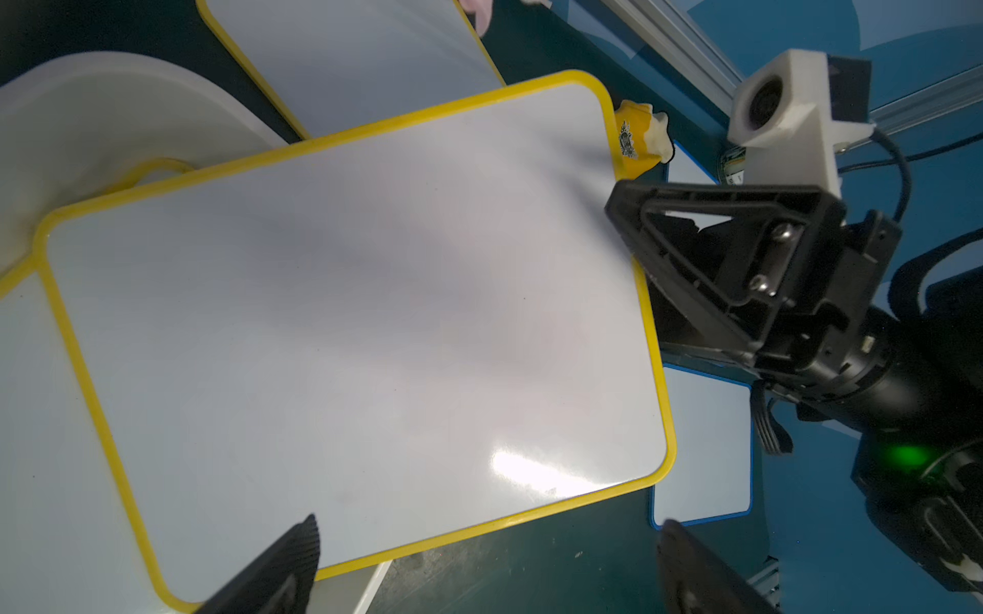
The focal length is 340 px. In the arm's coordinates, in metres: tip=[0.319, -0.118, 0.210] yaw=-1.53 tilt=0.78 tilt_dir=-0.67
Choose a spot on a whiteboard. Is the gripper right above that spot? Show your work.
Whiteboard: pixel (356, 318)
Where the gripper would land: (382, 445)
Gap right in the image ≈ -0.016 m
Gap up in the image ≈ 0.061 m
Image right, in the arm's axes = (cos(yaw), sin(yaw)) = (cos(-1.53), sin(-1.53)) = (0.041, -0.999)
Image up, in the arm's axes = (-sin(yaw), cos(yaw)) = (0.999, 0.041)
Move = gap right * image right + gap up * image up = -0.016 * (0.041, -0.999) + 0.061 * (0.999, 0.041) = (0.060, 0.018) m
New position = tip + move = (0.319, -0.118) + (0.060, 0.018) = (0.379, -0.100) m
Distance to move = sqrt(0.060^2 + 0.018^2) = 0.063 m
Lined up (within 0.02 m)? 0.063 >= 0.02, so no
